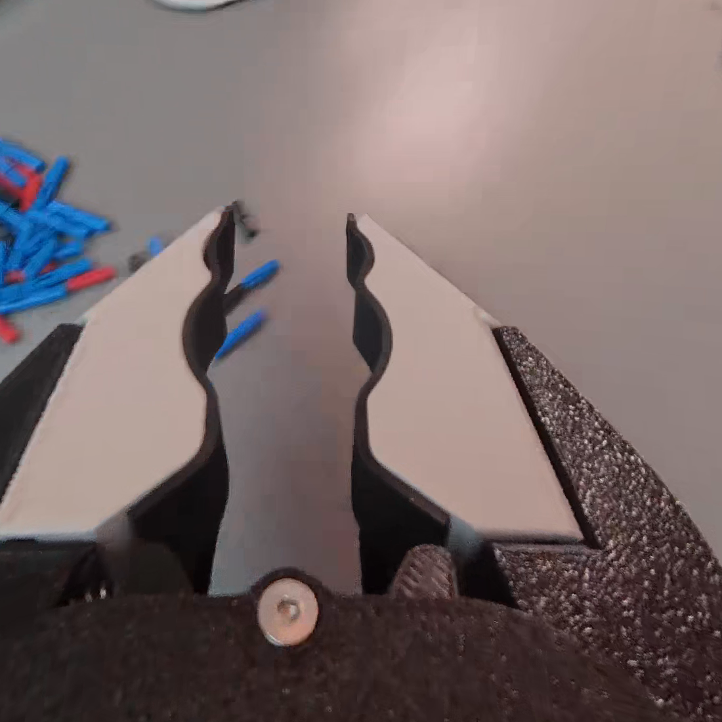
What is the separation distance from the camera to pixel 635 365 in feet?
0.768

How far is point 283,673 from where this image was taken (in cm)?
5.3

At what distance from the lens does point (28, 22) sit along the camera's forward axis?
0.201 m

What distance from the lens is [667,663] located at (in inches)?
2.44

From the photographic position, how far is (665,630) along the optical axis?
2.53 inches

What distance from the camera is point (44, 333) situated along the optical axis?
0.568ft

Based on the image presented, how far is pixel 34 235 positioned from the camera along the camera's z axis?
0.173 m

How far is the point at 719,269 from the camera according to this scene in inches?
10.27
